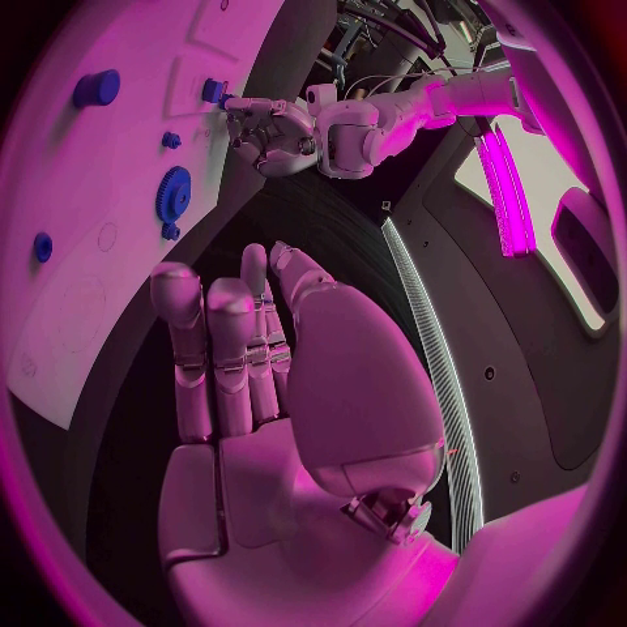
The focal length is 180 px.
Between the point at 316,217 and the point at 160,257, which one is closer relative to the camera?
the point at 160,257

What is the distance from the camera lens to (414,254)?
194.5 cm

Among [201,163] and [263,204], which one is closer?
[201,163]

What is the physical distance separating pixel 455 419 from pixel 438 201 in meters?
2.134

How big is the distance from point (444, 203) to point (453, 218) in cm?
32.2

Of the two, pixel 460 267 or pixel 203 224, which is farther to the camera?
pixel 460 267

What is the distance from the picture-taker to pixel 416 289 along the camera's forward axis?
68.36 inches

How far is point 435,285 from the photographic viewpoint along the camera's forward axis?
5.003ft

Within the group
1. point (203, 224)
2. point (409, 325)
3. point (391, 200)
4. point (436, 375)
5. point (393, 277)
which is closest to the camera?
point (203, 224)

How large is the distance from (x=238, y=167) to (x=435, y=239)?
2181 millimetres

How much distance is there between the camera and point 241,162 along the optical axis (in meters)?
0.343

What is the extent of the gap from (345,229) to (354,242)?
17.8 centimetres

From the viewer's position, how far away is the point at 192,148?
0.531 feet

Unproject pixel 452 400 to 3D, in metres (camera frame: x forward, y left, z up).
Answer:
(0.932, -1.010, -0.488)

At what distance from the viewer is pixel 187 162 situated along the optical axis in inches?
6.58

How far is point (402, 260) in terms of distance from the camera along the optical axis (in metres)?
2.097

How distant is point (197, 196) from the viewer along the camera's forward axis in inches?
9.35

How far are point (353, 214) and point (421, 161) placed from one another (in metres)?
1.570

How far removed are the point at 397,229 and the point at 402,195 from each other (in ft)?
2.163

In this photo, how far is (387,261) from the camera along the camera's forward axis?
6.805ft

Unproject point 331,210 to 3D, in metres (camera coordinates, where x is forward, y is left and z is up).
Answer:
(1.921, -0.265, 0.963)

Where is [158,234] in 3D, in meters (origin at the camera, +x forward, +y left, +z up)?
(0.175, 0.199, 0.084)

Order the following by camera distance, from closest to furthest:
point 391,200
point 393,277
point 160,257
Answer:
point 160,257
point 393,277
point 391,200
